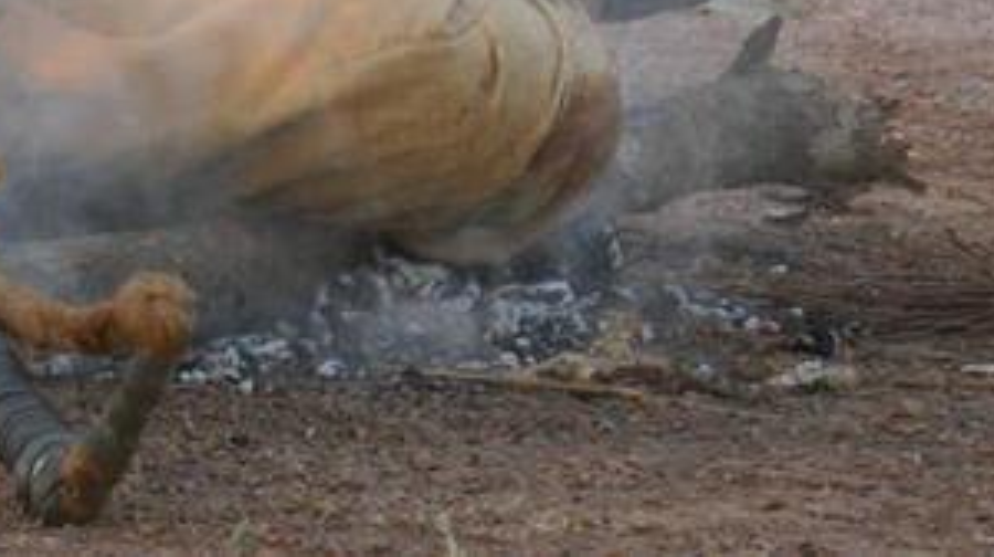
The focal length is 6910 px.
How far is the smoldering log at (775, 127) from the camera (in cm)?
664.5
